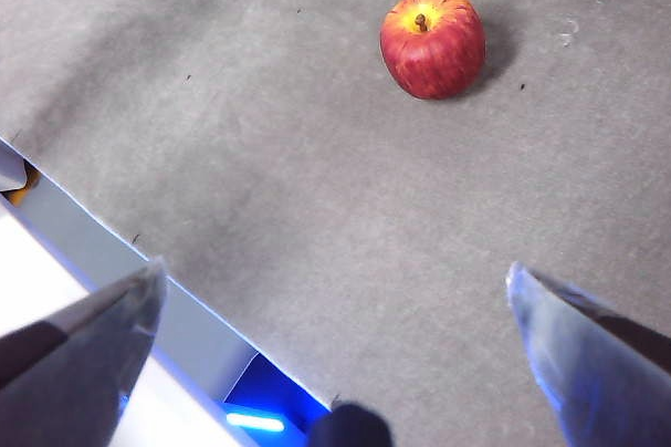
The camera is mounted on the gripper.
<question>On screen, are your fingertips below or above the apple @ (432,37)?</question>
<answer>below</answer>
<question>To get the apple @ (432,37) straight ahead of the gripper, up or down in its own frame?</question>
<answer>up</answer>
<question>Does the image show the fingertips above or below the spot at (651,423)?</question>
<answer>above</answer>
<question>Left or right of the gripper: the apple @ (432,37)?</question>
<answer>right</answer>
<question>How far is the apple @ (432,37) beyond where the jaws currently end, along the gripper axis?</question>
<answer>21.6 centimetres</answer>
